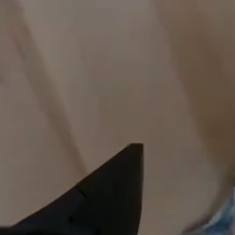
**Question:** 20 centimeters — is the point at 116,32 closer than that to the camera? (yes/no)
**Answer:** Yes

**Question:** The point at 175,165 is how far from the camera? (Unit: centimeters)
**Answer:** 13.6

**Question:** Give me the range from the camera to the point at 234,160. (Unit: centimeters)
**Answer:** 13.2

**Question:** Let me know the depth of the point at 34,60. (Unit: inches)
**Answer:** 5.4

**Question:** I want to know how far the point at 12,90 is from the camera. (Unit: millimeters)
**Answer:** 141

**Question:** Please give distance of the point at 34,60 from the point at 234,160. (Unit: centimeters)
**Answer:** 8.6

